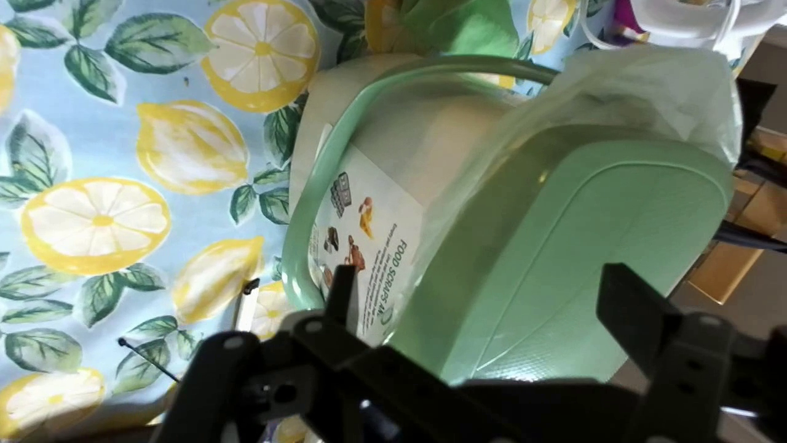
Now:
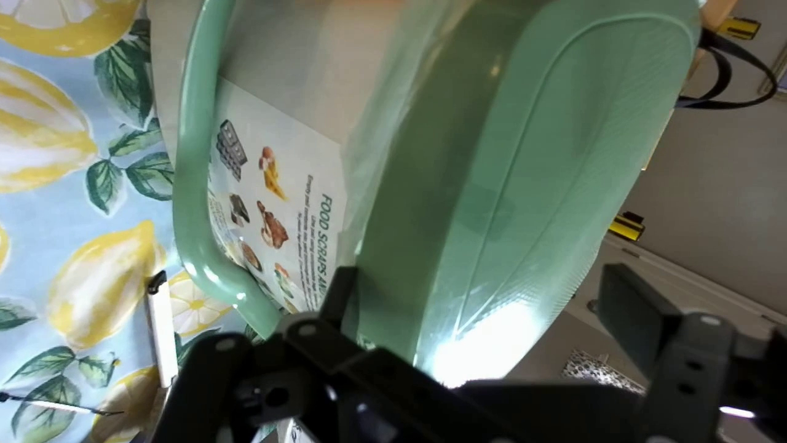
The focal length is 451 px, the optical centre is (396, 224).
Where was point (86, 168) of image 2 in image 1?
[235, 188]
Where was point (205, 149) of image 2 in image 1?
[324, 190]
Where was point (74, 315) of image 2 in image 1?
[188, 295]
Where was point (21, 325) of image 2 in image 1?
[154, 291]
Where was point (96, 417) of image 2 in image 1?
[172, 383]
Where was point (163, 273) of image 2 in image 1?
[258, 280]
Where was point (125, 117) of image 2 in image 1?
[272, 157]
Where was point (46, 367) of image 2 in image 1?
[155, 329]
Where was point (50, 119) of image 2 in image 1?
[226, 150]
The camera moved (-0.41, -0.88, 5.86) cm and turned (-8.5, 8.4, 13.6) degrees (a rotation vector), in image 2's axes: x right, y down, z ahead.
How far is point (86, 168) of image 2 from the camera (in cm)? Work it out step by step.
Same point in image 1: (235, 188)
Lens distortion: small
With the camera's turn undone = (235, 188) rotated by (8.5, -8.4, -13.6) degrees = (140, 166)
Parallax in x = 140 - 86 = 54 px
Pixels from centre = 140 - 396 = -256 px
Depth = (focal length × move right - pixels from centre × move ahead) / parallax = (451 × (-0.41) - (-256) × 5.86) / 54 = (-184.91 - (-1500.16)) / 54 = 1315.25 / 54 = 24.4 cm
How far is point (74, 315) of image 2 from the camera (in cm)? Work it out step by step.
Same point in image 1: (188, 295)
Lens distortion: small
With the camera's turn undone = (188, 295) rotated by (8.5, -8.4, -13.6) degrees = (124, 289)
Parallax in x = 124 - 74 = 50 px
Pixels from centre = 124 - 396 = -272 px
Depth = (focal length × move right - pixels from centre × move ahead) / parallax = (451 × (-0.41) - (-272) × 5.86) / 50 = (-184.91 - (-1593.92)) / 50 = 1409.01 / 50 = 28.2 cm
